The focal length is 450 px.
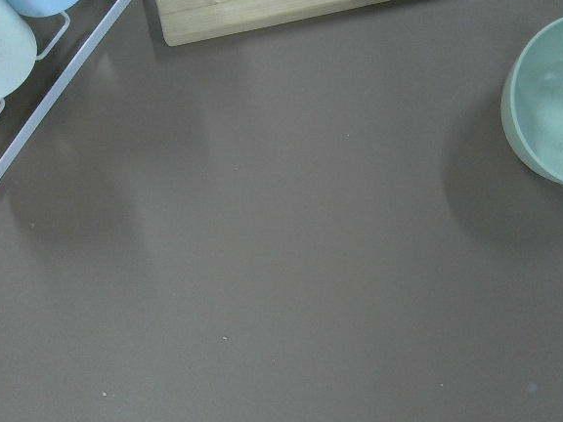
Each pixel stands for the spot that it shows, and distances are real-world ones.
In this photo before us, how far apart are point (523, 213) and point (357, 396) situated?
0.689 feet

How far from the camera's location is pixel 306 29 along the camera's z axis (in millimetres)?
388

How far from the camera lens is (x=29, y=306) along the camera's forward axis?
373mm

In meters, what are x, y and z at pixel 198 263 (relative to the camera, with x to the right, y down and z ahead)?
(-0.069, 0.044, 0.378)

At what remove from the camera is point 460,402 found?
1.240ft

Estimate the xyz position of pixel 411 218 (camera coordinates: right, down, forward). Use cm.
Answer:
(11.0, 0.6, 38.3)

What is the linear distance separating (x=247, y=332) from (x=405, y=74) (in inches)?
10.05

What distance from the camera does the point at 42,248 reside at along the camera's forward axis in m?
0.38

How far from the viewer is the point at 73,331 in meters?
0.37

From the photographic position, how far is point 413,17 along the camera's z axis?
0.39 meters

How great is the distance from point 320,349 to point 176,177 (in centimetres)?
18.7

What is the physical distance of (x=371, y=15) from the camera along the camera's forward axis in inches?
15.35

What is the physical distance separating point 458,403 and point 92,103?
397 mm

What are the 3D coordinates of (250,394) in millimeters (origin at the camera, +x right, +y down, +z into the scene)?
(-26, 152, 375)

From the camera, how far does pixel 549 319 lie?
0.38 m

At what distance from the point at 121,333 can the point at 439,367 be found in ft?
0.88

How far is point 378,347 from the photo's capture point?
378 millimetres

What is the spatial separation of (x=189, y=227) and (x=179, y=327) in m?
0.08
